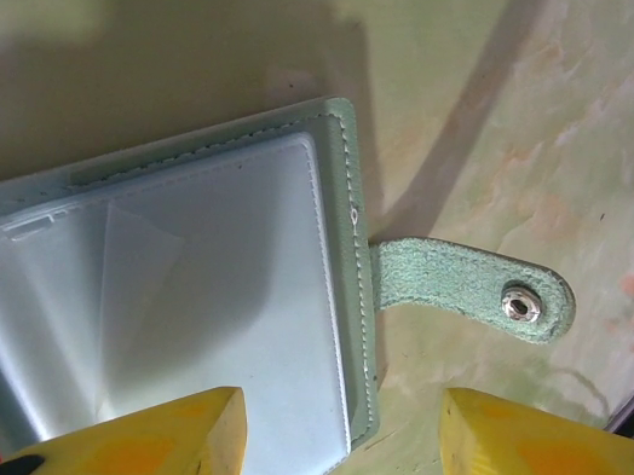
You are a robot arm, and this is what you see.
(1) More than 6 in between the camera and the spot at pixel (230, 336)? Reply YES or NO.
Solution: NO
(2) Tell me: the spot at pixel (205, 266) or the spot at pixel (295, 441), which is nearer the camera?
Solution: the spot at pixel (205, 266)
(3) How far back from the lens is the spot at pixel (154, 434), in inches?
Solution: approximately 3 in
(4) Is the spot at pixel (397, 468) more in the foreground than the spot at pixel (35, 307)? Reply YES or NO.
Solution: NO
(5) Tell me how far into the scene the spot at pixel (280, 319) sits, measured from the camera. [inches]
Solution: approximately 4 in
